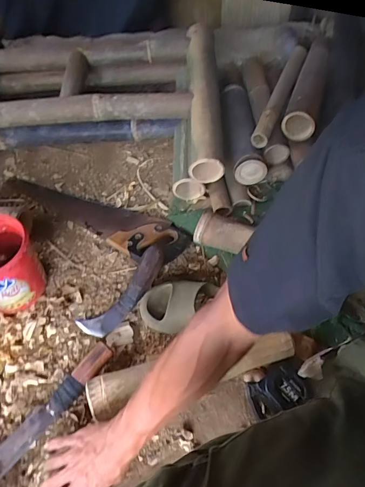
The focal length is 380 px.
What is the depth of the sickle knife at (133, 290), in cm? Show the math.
Opposite edges: (162, 251), (83, 332)
Real size across the view ≈ 22.8 cm
Apparent size = sqrt((162 - 83)^2 + (332 - 251)^2) = 113 px
Distance = focal length * real size / apparent size = 380 * 22.8 / 113 = 76.7 cm
